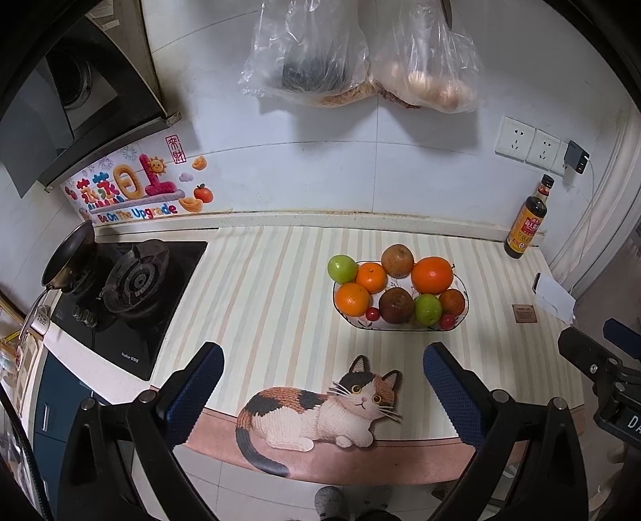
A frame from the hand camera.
Question: distance camera the spot at x=117, y=287
Answer: 50.8 cm

Question: What's the length of the vector from the spot at x=333, y=184 to the spot at x=416, y=193?
Answer: 19.1 cm

Question: What is the depth value of the spot at x=333, y=184?
Answer: 52.2 cm

Question: Am I right that the spot at x=282, y=283 is closer to the camera than the spot at x=126, y=222, or not?
Answer: yep

Question: Is it the case that the spot at x=416, y=193 is closer to the camera than the spot at x=298, y=243?
Answer: yep

